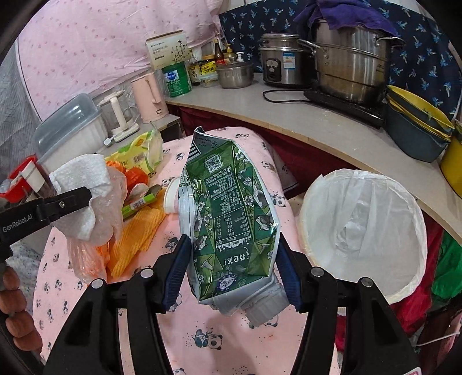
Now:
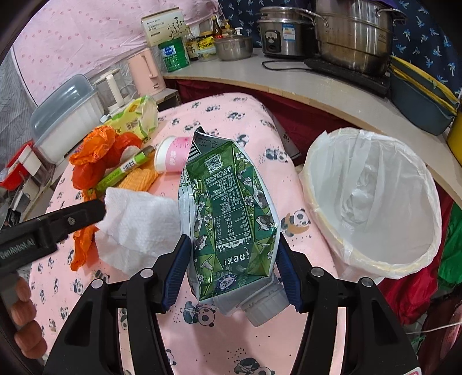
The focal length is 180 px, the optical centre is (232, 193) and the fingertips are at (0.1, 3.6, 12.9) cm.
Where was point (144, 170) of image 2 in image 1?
[153, 209]
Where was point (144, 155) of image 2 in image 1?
[153, 195]
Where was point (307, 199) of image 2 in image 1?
[301, 244]
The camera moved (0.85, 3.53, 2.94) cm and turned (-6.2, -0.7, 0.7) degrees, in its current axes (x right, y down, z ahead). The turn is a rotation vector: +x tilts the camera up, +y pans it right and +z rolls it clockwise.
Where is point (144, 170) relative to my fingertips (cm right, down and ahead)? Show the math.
Same point in image 1: (153, 209)
Lens distortion: too large to triangulate
Depth by eye ≈ 25.8 cm
Right of the camera ≈ -13.9 cm
Down from the camera ≈ -3.8 cm
Offset = (right, down, depth) - fingertips = (-13.9, -3.8, 25.8) - (0.1, 3.6, 12.9) = (-14.0, -7.4, 12.9) cm
Between the fingers? no
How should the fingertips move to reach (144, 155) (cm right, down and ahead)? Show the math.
Same point in image 1: (153, 195)
Lens distortion: too large to triangulate
Depth by eye ≈ 25.5 cm
Right of the camera ≈ -13.9 cm
Down from the camera ≈ -6.1 cm
Offset = (right, down, depth) - fingertips = (-13.9, -6.1, 25.5) - (0.1, 3.6, 12.9) = (-14.0, -9.7, 12.6) cm
Between the fingers? no
